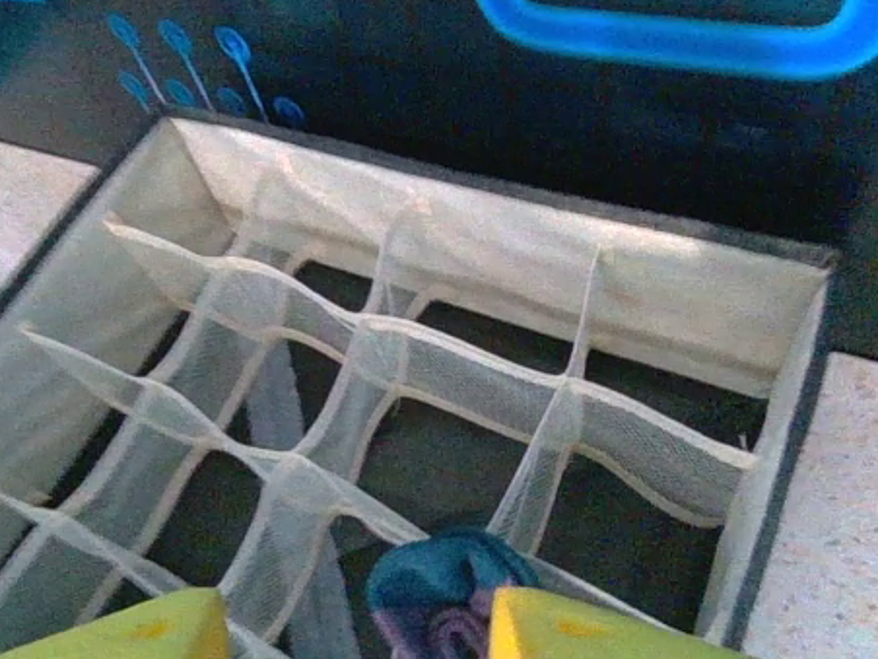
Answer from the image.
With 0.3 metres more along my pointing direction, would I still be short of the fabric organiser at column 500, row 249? No
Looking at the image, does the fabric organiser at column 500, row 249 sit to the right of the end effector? Yes
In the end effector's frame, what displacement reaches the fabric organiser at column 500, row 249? Right 0.059 metres; down 0.029 metres; forward 0.222 metres
